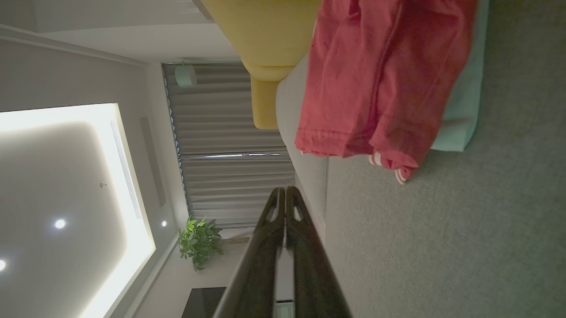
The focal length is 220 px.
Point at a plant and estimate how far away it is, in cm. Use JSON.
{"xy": [199, 236], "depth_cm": 344.4}
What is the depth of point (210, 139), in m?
3.717
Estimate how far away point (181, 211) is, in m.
4.087
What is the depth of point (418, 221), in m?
0.160
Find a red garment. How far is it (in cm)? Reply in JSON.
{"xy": [388, 58], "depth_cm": 11.6}
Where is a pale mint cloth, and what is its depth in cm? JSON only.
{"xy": [457, 130], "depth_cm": 12.0}
